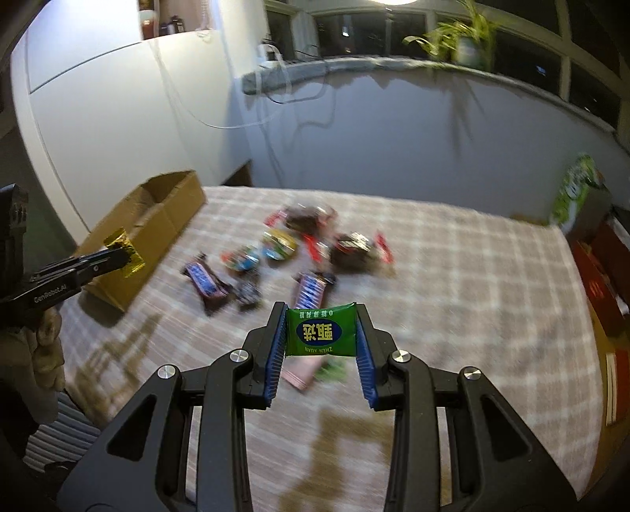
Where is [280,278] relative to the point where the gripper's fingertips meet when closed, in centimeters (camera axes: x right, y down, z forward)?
(-3.9, -0.5, 12.9)

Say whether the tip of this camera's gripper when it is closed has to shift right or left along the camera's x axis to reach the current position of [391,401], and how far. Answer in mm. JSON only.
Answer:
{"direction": "right", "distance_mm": 22}

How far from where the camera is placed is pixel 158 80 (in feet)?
1.296

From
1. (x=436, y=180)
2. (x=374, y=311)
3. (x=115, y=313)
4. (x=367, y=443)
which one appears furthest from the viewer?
(x=436, y=180)

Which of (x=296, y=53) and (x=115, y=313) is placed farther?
(x=296, y=53)

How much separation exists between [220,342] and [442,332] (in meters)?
0.205

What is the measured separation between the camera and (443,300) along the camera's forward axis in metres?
0.208

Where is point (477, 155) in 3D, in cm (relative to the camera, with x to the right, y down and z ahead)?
(47.5, -27.6, 56.5)

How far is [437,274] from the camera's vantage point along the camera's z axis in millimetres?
231

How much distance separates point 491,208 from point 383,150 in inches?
16.52

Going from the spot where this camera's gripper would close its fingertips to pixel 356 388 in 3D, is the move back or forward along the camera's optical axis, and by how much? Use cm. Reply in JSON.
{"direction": "forward", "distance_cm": 3.4}

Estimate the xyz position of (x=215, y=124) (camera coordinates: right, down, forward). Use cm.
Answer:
(-31.6, -39.0, 64.3)

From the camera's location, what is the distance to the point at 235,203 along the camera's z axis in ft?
1.246

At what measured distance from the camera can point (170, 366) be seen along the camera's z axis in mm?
63

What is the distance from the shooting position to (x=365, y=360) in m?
0.082

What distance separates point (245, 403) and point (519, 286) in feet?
0.923

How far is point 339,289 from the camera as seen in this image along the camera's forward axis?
23.8 centimetres

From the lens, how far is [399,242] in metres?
0.272

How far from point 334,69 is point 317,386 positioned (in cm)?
71.4

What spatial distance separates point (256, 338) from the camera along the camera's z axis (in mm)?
88

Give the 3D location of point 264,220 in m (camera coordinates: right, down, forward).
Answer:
(-0.074, -0.040, 0.336)

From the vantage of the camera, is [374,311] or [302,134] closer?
[374,311]

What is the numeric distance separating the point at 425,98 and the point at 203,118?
0.635 meters

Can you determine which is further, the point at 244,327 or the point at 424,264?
the point at 424,264

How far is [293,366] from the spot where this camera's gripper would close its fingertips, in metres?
0.081

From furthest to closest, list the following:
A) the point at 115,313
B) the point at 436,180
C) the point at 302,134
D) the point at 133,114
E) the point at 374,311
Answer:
the point at 302,134 → the point at 436,180 → the point at 133,114 → the point at 115,313 → the point at 374,311

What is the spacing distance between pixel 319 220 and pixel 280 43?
4.217 ft
